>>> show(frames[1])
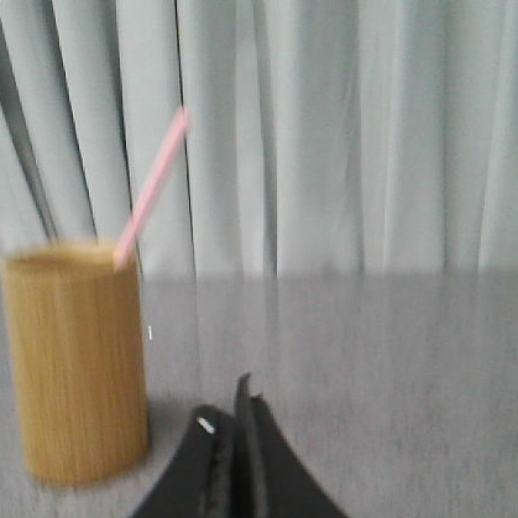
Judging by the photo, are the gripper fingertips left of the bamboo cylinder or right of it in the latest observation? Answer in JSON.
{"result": "right"}
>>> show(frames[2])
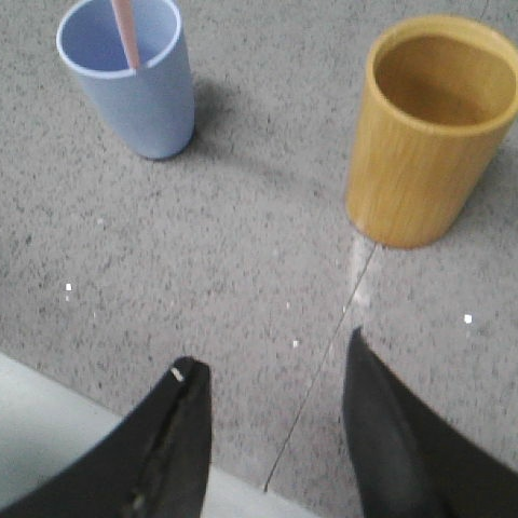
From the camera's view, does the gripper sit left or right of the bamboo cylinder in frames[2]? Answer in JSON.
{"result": "left"}
